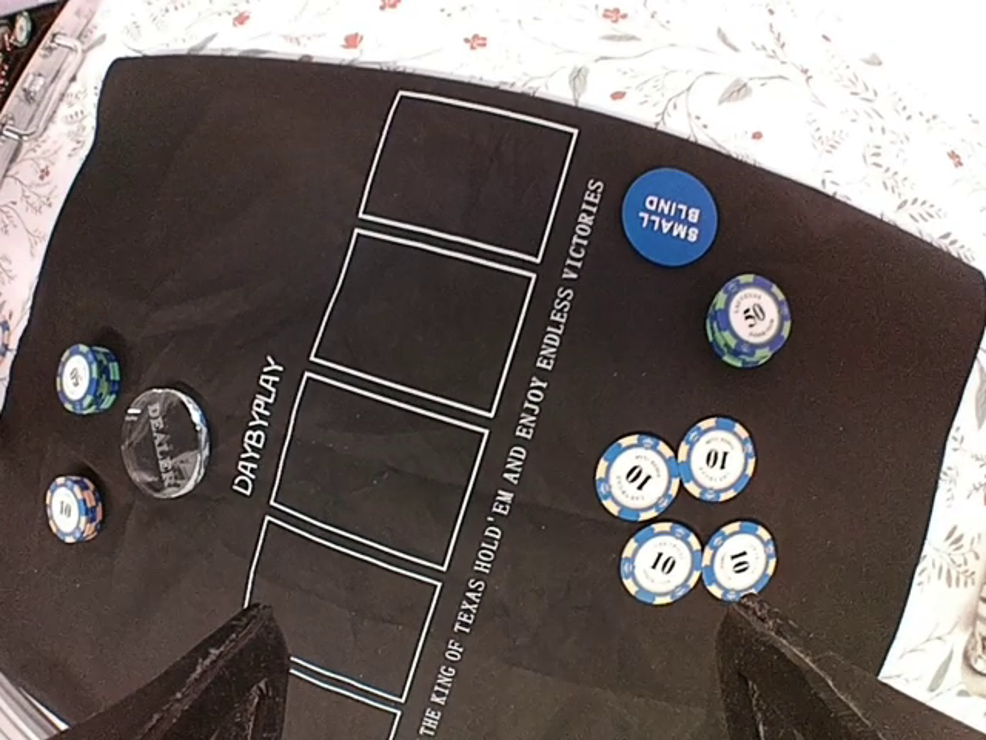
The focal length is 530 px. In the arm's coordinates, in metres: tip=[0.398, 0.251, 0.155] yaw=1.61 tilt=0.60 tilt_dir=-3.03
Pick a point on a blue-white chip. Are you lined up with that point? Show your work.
Blue-white chip: pixel (638, 478)
Spot straight below the gripper: (518, 529)
Offset right in the image ≈ 0.057 m
Offset up in the image ≈ 0.022 m
Image right, in the arm's axes = (cos(yaw), sin(yaw)) = (cos(1.61), sin(1.61)) = (-0.039, 0.999)
Image up, in the arm's axes = (-sin(yaw), cos(yaw)) = (-0.999, -0.039)
Move = offset right × image right + offset up × image up = 0.057 × (-0.039, 0.999) + 0.022 × (-0.999, -0.039) = (-0.024, 0.056) m
Target = tip + move = (0.398, 0.251) + (-0.024, 0.056) = (0.374, 0.307) m
Length of the move = √((-0.024)² + 0.056²) = 0.061 m
Lined up (within 0.02 m)? 0.061 ≥ 0.02, so no
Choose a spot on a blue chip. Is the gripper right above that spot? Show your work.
Blue chip: pixel (669, 208)
Spot straight below the gripper: (518, 529)
Offset right in the image ≈ 0.080 m
Offset up in the image ≈ 0.150 m
Image right, in the arm's axes = (cos(yaw), sin(yaw)) = (cos(1.61), sin(1.61)) = (-0.039, 0.999)
Image up, in the arm's axes = (-sin(yaw), cos(yaw)) = (-0.999, -0.039)
Move = offset right × image right + offset up × image up = 0.080 × (-0.039, 0.999) + 0.150 × (-0.999, -0.039) = (-0.153, 0.074) m
Target = tip + move = (0.398, 0.251) + (-0.153, 0.074) = (0.245, 0.325) m
Length of the move = √((-0.153)² + 0.074²) = 0.170 m
Lined up (within 0.02 m)? 0.170 ≥ 0.02, so no
